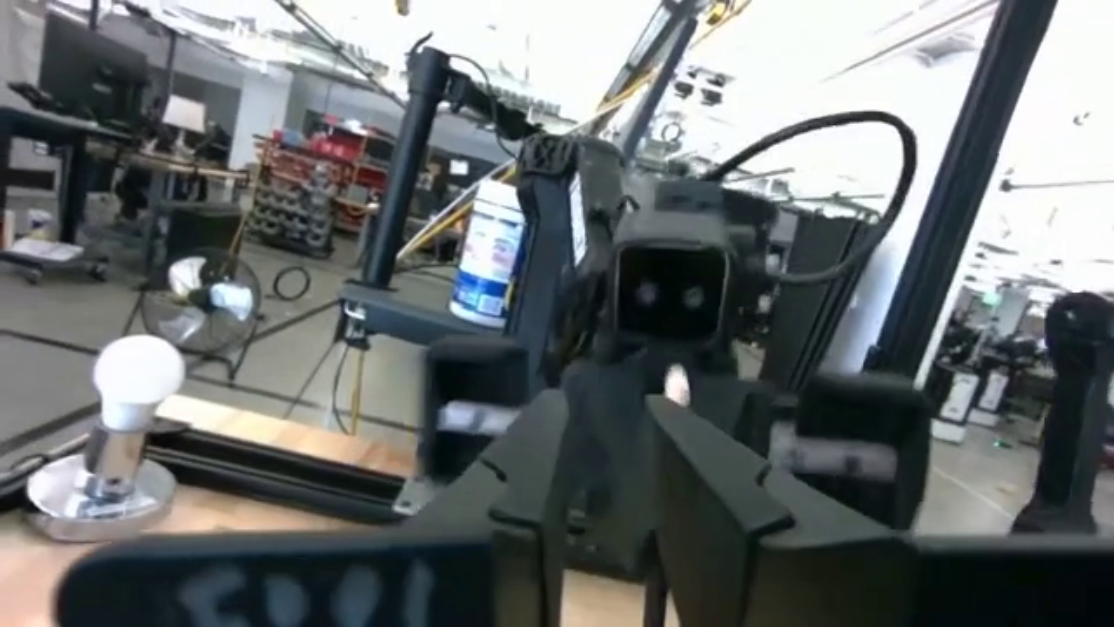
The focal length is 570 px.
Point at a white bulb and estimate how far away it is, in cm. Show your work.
Pixel: (141, 364)
Edge pixels: (131, 337), (149, 422)
Span in the image = sqrt((149 - 131)^2 + (422 - 337)^2) = 87 px
Real span ≈ 7.0 cm
Depth = focal length * real span / span in the image = 570 * 7.0 / 87 = 45.9 cm
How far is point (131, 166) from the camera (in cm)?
353.5
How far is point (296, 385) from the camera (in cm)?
277.2
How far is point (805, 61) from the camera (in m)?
3.893
